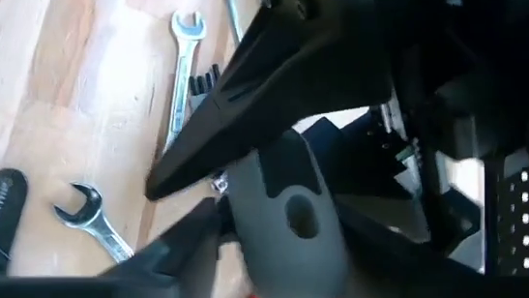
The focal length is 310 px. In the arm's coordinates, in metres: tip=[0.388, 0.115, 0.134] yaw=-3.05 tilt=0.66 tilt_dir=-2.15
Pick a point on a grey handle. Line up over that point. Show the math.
Grey handle: at (289, 214)
Spot straight below the gripper: (272, 210)
Offset right in the image ≈ -0.006 m, after correcting for the viewing angle (in raw pixels, the point is right of the landing spot)
Offset up in the image ≈ 0.000 m
Image right, in the arm's axes = (cos(yaw), sin(yaw)) = (cos(-3.05), sin(-3.05)) = (-0.996, -0.091)
Image up, in the arm's axes = (-sin(yaw), cos(yaw)) = (0.091, -0.996)
Move = offset right * image right + offset up * image up = -0.006 * (-0.996, -0.091) + 0.000 * (0.091, -0.996) = (0.006, 0.001) m
Target = tip + move = (0.388, 0.115) + (0.006, 0.001) = (0.394, 0.116) m
Distance to move = sqrt(0.006^2 + 0.001^2) = 0.006 m
Already lined up (within 0.02 m)? 0.006 < 0.02, so yes
